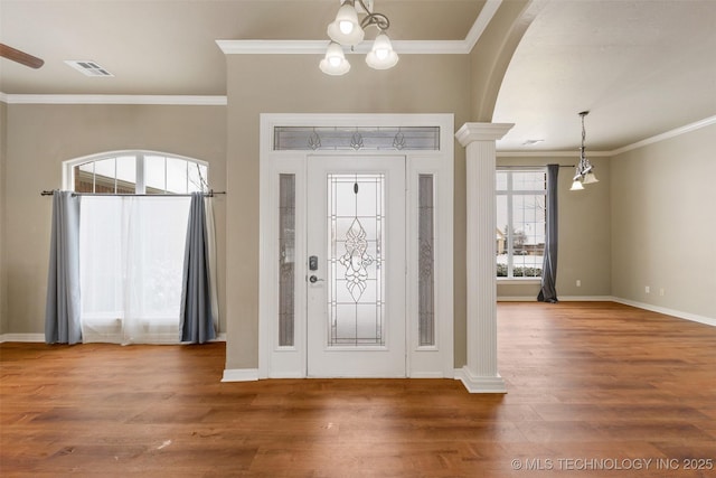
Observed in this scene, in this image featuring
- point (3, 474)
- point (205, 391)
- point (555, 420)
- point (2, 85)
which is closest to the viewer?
point (3, 474)

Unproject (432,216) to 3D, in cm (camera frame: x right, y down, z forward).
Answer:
(74, -22, 340)

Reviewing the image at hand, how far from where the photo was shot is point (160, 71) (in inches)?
153

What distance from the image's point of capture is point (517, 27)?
2561mm

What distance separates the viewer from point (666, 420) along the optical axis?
257cm

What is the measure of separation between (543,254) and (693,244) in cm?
242

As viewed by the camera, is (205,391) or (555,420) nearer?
(555,420)

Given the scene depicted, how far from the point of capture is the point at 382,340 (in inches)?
133

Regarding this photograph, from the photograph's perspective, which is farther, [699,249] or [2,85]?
[699,249]

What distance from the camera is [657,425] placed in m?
2.50

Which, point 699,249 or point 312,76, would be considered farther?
point 699,249

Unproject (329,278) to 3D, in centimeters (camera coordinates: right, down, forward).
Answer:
(-28, 39, 338)

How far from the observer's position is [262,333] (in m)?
3.32

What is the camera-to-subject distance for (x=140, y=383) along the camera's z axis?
3.24m

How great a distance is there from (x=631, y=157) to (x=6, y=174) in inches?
420

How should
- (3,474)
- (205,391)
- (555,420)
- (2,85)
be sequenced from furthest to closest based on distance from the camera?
(2,85) → (205,391) → (555,420) → (3,474)

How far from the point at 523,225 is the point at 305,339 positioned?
20.7 ft

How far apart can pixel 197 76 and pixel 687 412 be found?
18.7ft

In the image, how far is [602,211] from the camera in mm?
7543

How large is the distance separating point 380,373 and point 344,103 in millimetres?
2674

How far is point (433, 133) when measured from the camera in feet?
11.1

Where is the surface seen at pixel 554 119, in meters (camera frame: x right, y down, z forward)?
(3.20, -1.95, 5.55)

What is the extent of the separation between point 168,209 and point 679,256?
8.43 metres
